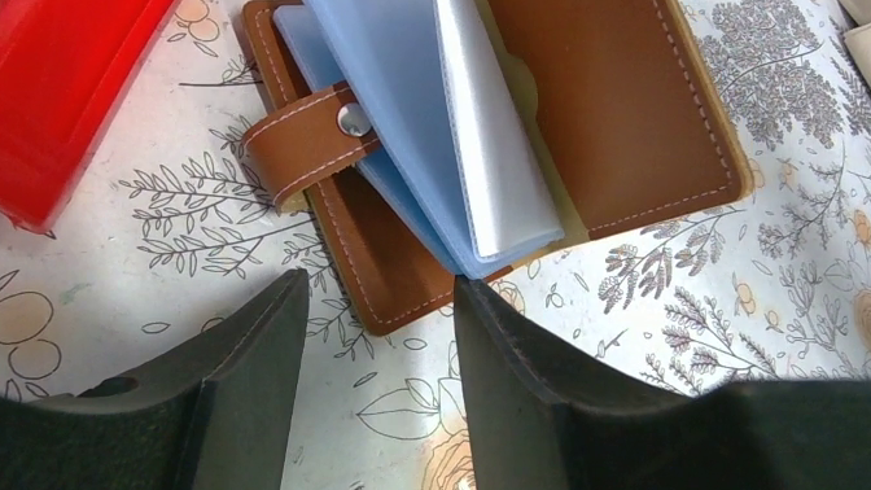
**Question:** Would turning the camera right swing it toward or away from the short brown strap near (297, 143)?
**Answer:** Away from.

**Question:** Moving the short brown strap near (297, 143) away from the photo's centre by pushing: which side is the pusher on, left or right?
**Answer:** Right.

